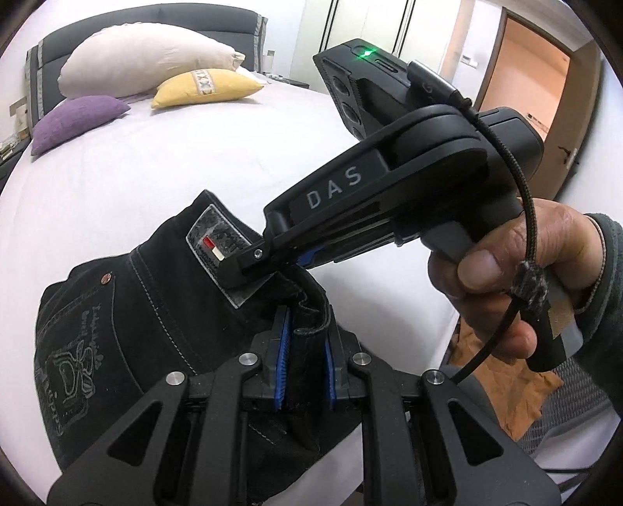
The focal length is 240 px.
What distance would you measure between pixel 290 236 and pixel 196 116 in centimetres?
81.8

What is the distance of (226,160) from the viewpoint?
1.580 feet

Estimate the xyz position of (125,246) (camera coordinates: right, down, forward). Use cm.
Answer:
(-25.9, -0.6, 27.6)

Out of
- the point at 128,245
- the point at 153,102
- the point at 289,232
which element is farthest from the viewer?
the point at 153,102

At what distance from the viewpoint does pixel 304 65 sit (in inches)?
86.85

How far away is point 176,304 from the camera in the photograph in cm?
13.3

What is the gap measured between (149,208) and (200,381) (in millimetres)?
370

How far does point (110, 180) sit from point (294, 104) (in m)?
0.850

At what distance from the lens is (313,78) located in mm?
2252

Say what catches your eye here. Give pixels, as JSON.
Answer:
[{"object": "black denim pants", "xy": [129, 323]}]

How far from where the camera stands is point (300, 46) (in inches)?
81.39

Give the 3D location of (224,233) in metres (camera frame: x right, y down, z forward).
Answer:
(-0.046, -0.010, 0.130)

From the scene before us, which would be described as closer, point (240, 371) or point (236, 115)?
point (240, 371)

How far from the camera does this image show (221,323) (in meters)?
0.128

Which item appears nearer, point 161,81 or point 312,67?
point 161,81

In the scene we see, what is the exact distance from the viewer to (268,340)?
88 millimetres

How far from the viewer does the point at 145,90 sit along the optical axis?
83.1 cm

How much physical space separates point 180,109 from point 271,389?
98.9 centimetres
